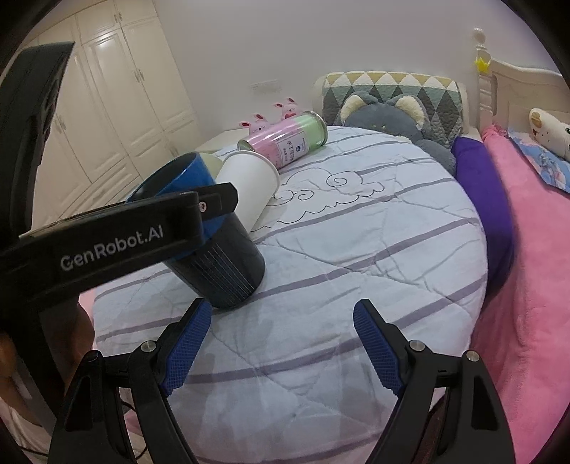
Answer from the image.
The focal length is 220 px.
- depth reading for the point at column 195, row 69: 1315 mm.
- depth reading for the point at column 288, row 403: 104 mm.
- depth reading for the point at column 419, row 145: 604 mm.
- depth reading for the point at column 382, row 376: 71 mm.
